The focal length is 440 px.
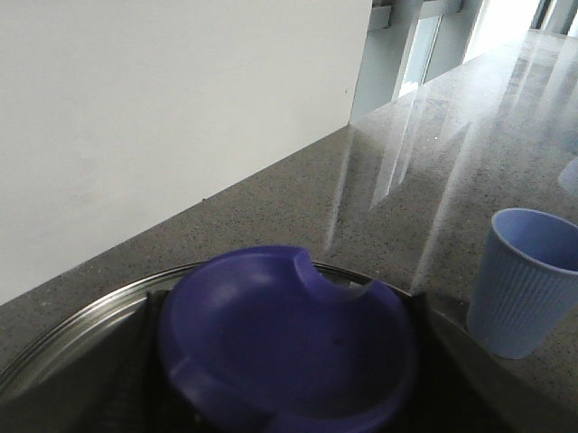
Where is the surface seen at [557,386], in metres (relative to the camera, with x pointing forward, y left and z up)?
(0.355, -0.213, -0.149)

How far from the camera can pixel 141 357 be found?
8.5 cm

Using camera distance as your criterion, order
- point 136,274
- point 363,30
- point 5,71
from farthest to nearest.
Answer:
point 363,30
point 136,274
point 5,71

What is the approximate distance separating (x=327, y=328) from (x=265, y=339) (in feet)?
0.048

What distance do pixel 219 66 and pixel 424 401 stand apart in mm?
419

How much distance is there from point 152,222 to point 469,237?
358 millimetres

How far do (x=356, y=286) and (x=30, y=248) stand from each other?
0.271 metres

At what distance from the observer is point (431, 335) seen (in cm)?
9.1

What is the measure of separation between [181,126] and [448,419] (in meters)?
0.403

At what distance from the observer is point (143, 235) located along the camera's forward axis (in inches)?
17.38

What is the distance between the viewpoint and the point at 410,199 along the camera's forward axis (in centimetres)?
58.3

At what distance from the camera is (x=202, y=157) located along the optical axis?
0.488m

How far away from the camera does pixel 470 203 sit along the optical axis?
1.954ft

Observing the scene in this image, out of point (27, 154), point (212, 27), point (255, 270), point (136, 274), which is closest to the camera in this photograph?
point (255, 270)

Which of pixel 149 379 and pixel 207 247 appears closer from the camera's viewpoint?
pixel 149 379

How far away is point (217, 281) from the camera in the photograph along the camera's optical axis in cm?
11.0

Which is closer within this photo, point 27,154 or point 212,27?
point 27,154

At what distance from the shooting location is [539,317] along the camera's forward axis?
33.6 centimetres

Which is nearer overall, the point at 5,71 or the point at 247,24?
the point at 5,71

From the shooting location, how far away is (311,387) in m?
0.092

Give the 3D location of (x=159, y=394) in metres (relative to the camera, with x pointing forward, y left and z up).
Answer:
(0.091, 0.026, -0.040)

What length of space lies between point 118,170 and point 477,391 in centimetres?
37.7

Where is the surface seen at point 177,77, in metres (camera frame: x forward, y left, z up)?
(0.415, 0.104, 0.113)
